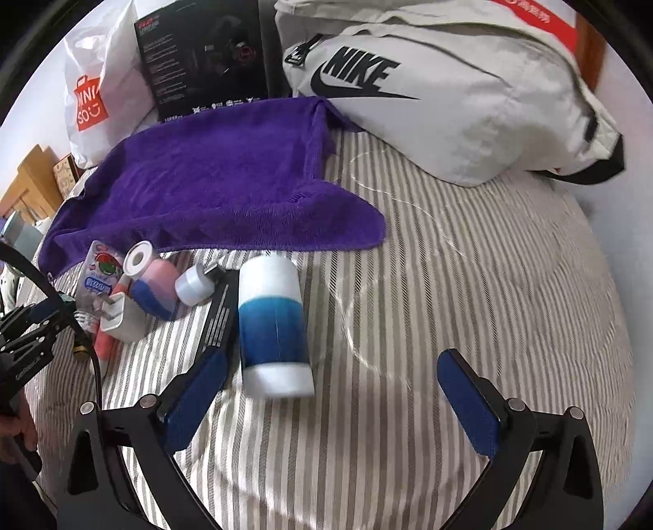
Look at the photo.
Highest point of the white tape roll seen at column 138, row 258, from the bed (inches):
1
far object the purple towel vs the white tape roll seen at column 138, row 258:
purple towel
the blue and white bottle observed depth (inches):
4
